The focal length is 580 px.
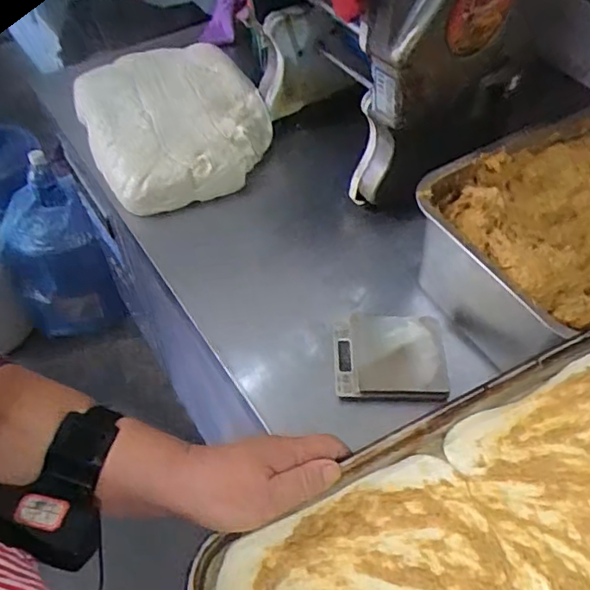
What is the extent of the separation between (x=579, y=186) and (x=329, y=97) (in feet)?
1.245

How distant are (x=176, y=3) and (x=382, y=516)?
50.52 inches

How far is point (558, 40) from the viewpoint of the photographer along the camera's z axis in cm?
86.7

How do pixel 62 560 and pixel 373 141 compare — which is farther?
pixel 373 141

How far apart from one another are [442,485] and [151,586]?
1.028 meters

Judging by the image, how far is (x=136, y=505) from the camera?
37.3cm

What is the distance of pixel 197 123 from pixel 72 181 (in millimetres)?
546

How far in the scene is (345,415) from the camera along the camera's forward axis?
651 millimetres

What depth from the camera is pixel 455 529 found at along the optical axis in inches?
15.20

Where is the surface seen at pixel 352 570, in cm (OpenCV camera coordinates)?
(3.7, 17.8, 37.3)

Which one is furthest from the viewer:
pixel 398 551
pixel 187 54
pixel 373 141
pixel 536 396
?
pixel 187 54

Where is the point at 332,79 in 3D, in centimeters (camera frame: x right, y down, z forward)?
(5.6, -31.9, 85.6)

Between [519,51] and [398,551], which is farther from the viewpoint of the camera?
[519,51]

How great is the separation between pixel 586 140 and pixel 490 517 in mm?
559

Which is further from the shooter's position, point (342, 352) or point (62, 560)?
point (342, 352)

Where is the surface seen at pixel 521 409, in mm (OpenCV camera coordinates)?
(175, 89, 448)

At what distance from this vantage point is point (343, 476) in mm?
394

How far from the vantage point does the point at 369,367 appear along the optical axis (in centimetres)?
64.9

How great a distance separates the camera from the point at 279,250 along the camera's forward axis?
835 mm

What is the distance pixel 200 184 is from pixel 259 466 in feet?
1.666

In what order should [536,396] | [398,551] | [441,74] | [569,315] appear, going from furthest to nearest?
[441,74] → [569,315] → [536,396] → [398,551]

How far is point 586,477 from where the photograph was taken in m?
0.411

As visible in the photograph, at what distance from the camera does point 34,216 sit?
1304 millimetres
